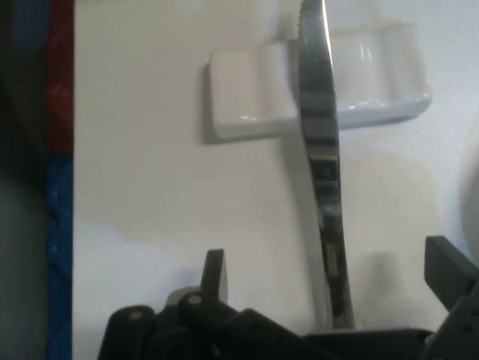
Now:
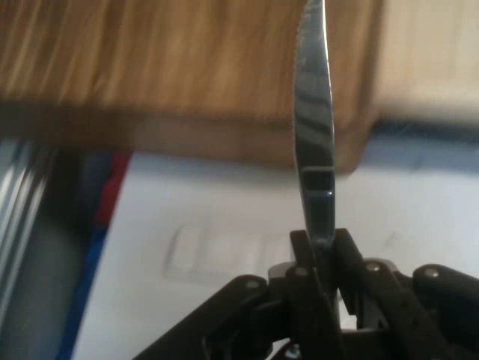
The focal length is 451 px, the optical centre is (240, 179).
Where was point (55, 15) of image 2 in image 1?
out of view
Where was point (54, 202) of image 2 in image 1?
out of view
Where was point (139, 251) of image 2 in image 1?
[142, 116]
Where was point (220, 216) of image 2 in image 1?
[276, 17]
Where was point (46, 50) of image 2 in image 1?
out of view
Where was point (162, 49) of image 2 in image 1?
out of view
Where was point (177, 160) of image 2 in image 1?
out of view
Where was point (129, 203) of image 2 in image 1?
[99, 36]
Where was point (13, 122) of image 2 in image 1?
out of view
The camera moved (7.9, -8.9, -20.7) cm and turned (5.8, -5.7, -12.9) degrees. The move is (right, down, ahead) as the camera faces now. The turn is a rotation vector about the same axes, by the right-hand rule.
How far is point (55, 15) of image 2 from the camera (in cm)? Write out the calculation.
Same point in image 1: out of view, so can't triangulate
Depth ≈ 40.0 cm
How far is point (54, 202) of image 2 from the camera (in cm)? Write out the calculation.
Same point in image 1: out of view, so can't triangulate
Depth ≈ 62.2 cm
